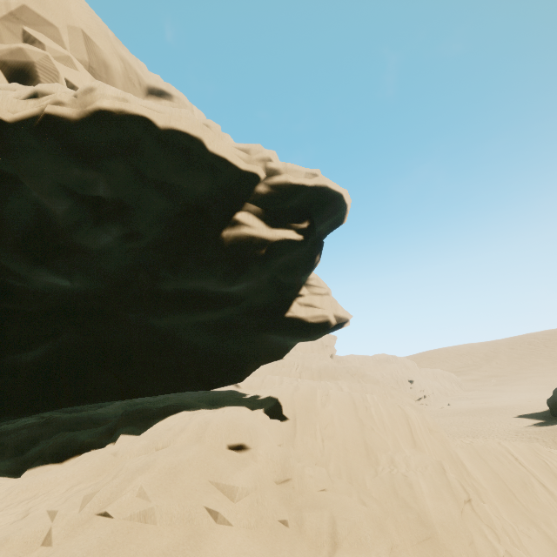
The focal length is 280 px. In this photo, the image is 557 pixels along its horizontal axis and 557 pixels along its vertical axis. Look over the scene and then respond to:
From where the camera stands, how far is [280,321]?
10.7 meters

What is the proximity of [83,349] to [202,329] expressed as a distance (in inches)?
159

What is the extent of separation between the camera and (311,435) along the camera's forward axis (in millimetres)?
11430

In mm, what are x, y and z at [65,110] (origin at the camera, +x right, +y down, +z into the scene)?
(-4743, -3734, 6207)

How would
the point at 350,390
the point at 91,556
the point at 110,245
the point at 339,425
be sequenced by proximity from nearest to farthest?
the point at 91,556 < the point at 110,245 < the point at 339,425 < the point at 350,390

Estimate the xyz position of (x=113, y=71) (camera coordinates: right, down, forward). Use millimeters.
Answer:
(-13167, -16502, 22234)

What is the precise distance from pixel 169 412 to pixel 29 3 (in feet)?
80.0

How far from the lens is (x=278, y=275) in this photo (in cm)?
1002

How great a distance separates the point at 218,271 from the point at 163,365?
465 centimetres

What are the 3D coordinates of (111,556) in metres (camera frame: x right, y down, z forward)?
(-2.05, 3.42, 3.43)

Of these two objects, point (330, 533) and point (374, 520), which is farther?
point (374, 520)

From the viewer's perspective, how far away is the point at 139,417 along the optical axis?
34.4 ft

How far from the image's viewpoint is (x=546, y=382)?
69562 millimetres

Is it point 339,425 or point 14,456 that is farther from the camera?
point 339,425

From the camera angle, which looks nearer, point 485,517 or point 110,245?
point 110,245

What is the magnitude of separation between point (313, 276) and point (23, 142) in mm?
9241

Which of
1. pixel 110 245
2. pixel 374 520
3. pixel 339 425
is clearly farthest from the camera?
pixel 339 425

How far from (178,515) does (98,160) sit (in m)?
7.63

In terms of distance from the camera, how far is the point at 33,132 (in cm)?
626

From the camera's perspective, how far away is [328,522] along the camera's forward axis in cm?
576

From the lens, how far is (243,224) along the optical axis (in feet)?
28.3

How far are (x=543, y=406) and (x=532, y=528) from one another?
43078mm

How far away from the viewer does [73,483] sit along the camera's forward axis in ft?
17.0
